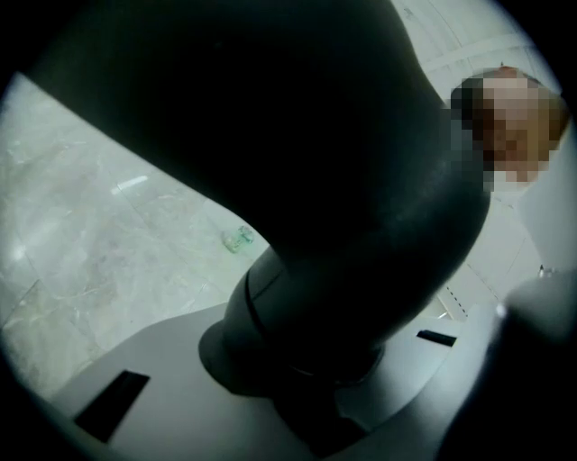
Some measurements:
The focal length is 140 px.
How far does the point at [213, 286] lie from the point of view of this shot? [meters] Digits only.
0.517
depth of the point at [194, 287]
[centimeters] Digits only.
44.1
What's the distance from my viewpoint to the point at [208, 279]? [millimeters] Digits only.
517
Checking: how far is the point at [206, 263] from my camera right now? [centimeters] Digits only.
54.7
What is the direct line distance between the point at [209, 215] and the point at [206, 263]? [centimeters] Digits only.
28.7
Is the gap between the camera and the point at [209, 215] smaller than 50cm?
No.
